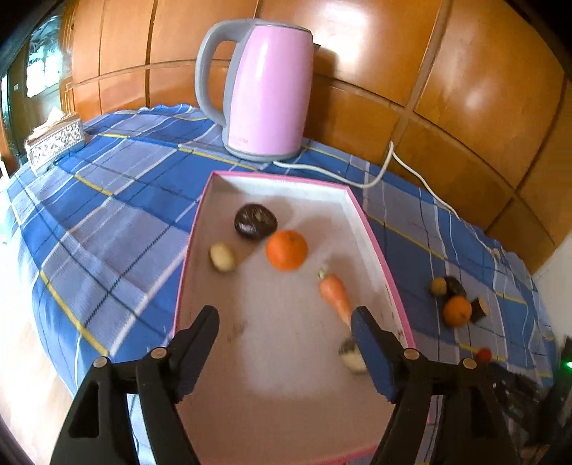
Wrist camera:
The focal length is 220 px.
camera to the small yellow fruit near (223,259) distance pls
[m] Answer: 0.183 m, roughly.
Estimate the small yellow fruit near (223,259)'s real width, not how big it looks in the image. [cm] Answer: I'd say 2.1 cm.
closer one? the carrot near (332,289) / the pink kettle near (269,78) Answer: The carrot is closer.
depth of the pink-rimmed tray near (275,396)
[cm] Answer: Maybe 13.5 cm.
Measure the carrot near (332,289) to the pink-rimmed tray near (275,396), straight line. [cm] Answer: Roughly 10.2 cm in a straight line.
